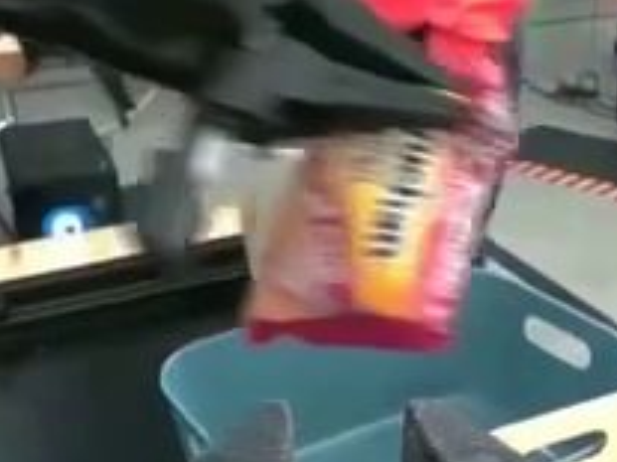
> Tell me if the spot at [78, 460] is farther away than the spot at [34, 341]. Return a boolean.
False
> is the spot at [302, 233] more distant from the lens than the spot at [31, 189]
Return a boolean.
False
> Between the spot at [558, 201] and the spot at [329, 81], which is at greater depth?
spot at [558, 201]
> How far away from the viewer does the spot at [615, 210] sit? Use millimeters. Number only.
2985
